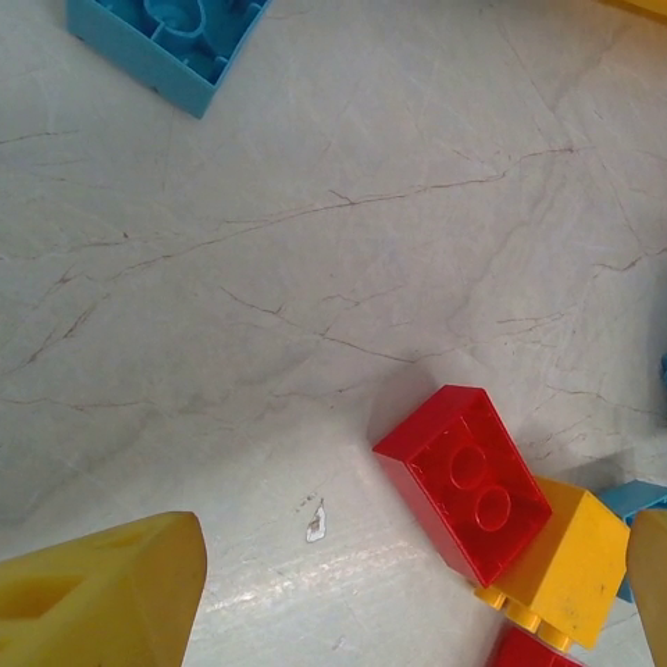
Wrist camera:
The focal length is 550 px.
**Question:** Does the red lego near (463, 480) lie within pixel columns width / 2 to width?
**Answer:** yes

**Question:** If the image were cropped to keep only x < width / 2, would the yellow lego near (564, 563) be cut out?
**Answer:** yes

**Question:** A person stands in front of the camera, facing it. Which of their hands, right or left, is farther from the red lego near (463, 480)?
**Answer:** right

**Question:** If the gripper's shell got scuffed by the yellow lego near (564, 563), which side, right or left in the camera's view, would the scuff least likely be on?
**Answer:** left

